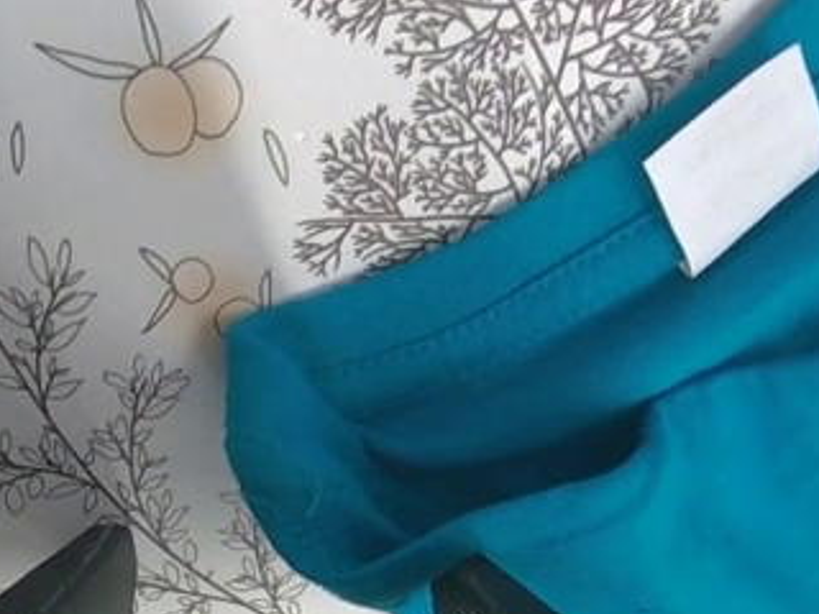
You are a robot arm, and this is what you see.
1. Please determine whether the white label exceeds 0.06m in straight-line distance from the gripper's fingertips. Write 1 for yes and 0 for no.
1
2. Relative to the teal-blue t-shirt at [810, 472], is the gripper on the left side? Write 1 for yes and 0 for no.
1
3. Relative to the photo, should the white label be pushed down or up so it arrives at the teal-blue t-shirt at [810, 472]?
down
